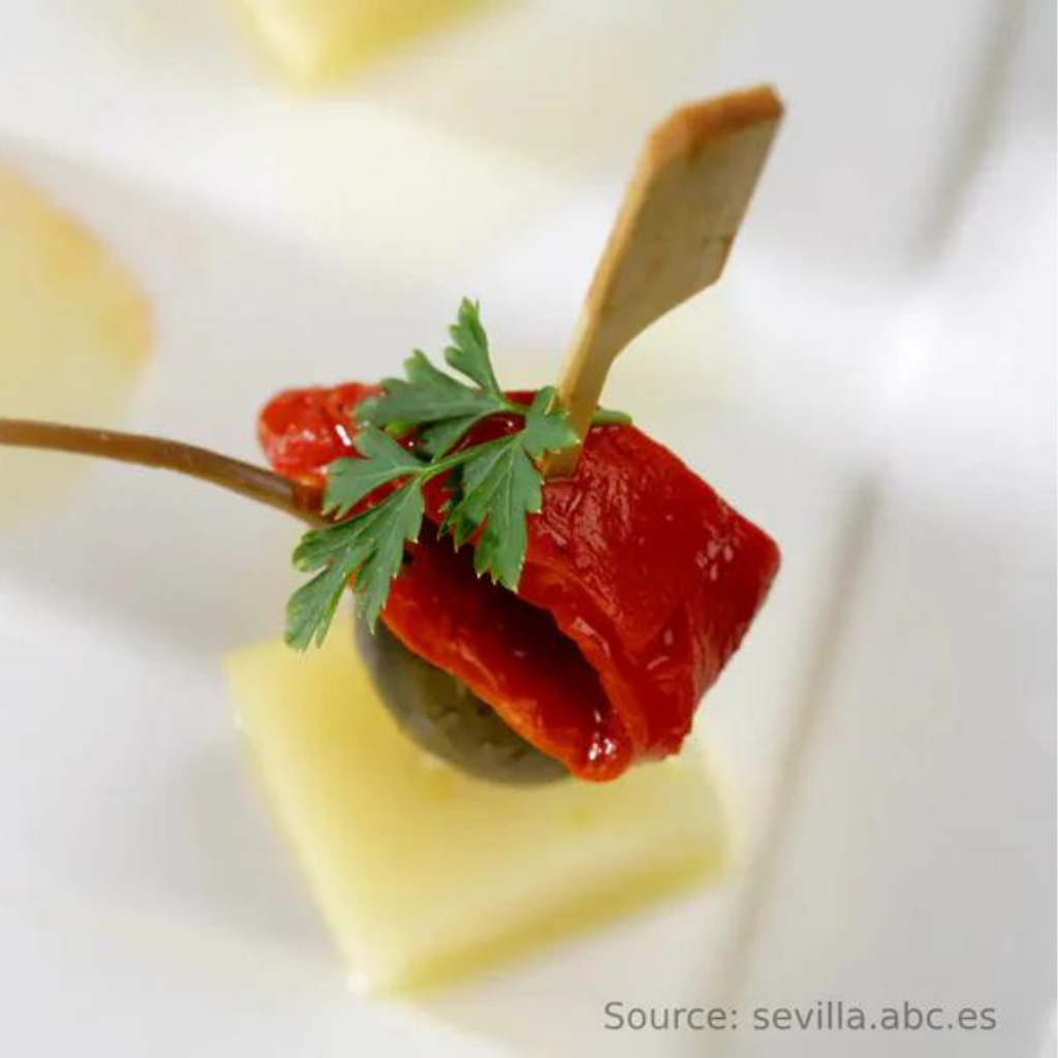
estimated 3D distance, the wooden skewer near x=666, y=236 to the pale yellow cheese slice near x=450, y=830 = 73 mm
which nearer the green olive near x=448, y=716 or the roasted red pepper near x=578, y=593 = The roasted red pepper
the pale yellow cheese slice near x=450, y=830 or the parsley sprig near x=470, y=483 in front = The parsley sprig
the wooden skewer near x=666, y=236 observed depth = 157 mm
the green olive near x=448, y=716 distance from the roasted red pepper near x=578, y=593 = 31 mm
